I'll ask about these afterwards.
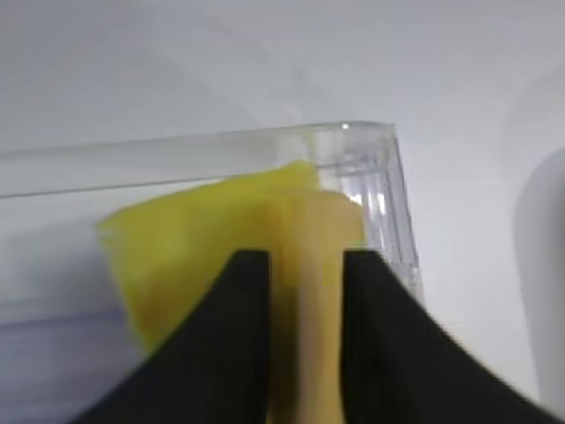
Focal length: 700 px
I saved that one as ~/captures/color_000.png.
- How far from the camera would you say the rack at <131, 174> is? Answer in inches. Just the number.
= 8.4
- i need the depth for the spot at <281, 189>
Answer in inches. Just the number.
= 5.5
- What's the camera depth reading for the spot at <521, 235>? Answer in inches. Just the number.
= 8.2
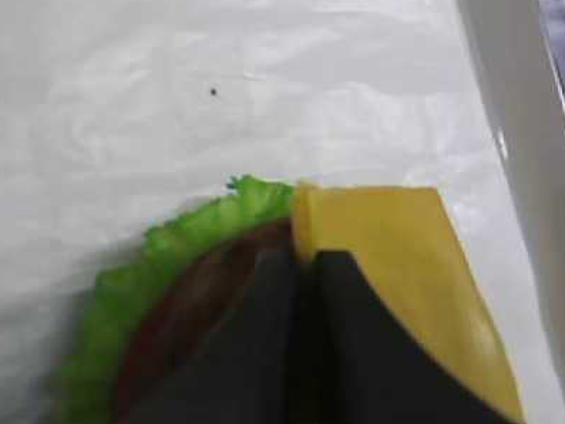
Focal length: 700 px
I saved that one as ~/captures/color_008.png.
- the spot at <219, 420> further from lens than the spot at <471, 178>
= No
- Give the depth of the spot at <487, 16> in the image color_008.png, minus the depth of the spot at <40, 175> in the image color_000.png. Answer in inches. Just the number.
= 1.7
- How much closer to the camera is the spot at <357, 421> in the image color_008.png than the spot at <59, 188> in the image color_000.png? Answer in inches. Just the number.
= 5.7
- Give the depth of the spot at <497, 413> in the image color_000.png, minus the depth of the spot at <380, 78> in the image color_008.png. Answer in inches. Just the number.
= -6.4
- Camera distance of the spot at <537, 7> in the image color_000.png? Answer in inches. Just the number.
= 8.3
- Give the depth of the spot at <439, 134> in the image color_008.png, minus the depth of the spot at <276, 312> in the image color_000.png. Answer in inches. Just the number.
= 4.8
